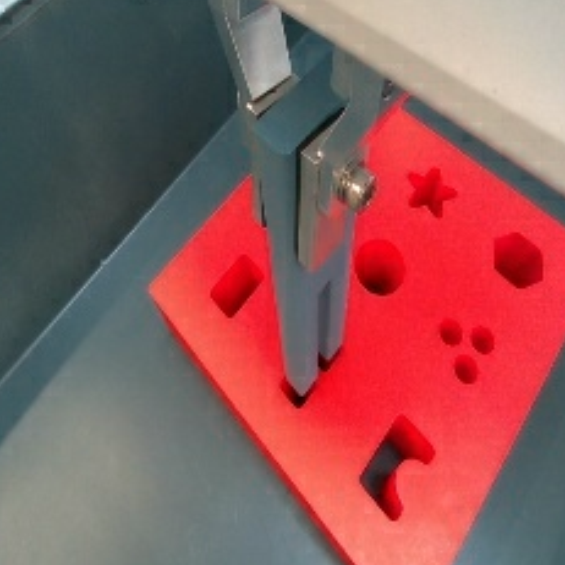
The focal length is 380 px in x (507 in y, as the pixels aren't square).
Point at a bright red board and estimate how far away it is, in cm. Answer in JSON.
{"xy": [395, 363], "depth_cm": 24.2}
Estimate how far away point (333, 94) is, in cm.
12.8
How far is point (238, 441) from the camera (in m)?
0.280
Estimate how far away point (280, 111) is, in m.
0.129
